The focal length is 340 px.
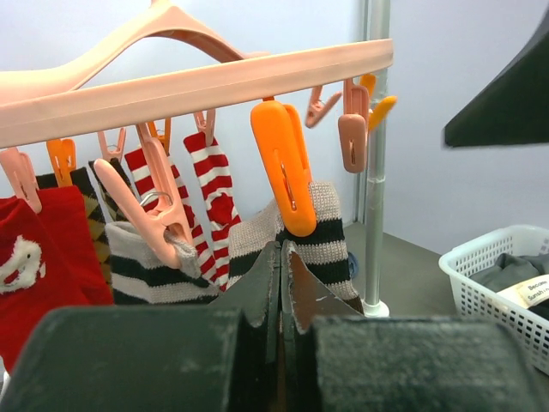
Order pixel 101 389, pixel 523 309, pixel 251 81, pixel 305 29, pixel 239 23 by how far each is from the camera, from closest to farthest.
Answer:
pixel 101 389
pixel 251 81
pixel 523 309
pixel 239 23
pixel 305 29

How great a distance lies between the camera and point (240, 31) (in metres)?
0.603

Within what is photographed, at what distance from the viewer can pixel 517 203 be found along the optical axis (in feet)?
2.108

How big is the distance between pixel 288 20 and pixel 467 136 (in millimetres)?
579

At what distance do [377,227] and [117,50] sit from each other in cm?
38.8

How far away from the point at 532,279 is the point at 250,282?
1.894 feet

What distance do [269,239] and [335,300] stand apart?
0.268 ft

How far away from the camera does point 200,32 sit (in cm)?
27.9

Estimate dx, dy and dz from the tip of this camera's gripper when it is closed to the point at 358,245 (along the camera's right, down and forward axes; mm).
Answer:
(195, 75, 670)

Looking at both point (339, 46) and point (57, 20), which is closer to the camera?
point (339, 46)

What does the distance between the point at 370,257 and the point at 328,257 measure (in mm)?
384

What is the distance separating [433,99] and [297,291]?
0.756m

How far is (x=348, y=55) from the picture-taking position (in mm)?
158

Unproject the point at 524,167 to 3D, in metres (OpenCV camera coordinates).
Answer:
(0.461, -0.073, 0.621)

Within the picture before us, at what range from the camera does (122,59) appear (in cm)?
50.8

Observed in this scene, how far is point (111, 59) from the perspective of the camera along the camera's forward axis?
0.701 ft

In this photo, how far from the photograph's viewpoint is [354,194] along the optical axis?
3.076ft

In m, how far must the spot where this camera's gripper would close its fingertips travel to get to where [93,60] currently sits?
0.168

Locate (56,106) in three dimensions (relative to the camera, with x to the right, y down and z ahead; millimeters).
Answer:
(-84, -38, 125)

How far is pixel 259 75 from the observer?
13.8 centimetres

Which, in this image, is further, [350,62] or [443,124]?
[443,124]

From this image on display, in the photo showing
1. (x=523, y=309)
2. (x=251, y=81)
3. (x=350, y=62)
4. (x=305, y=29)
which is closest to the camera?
(x=251, y=81)

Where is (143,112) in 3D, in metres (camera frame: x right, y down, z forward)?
(-0.052, -0.036, 0.128)

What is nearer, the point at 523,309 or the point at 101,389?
the point at 101,389

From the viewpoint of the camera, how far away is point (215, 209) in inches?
18.59

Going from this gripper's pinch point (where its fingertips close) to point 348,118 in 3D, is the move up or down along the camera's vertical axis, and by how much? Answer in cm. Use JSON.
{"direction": "up", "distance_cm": 7.0}

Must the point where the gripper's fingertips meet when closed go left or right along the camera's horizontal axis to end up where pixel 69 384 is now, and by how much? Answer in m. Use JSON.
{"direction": "left", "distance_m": 0.020}
